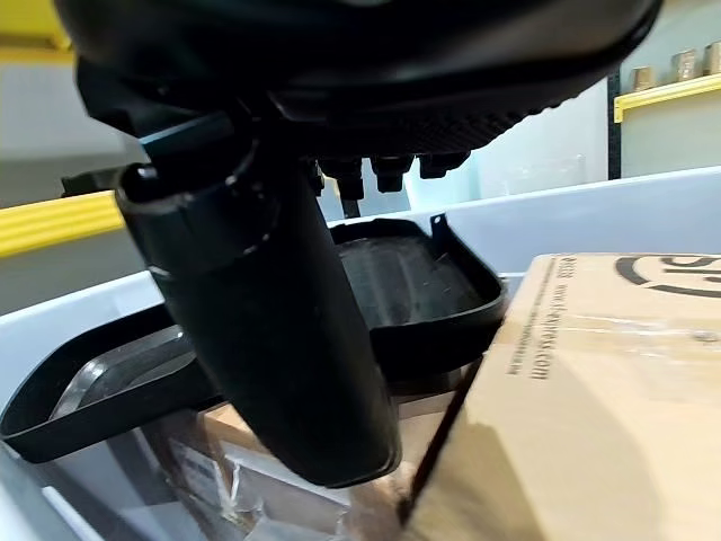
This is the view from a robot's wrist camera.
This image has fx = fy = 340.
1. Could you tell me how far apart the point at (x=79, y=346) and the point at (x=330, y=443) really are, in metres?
0.353 metres
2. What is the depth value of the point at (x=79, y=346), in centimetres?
Close to 31.8 centimetres.
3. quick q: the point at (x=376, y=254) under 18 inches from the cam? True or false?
true
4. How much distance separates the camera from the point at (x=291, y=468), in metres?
0.080 metres, roughly.
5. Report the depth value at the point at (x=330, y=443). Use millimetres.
Estimated at 74 millimetres.
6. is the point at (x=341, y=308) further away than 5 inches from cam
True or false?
false
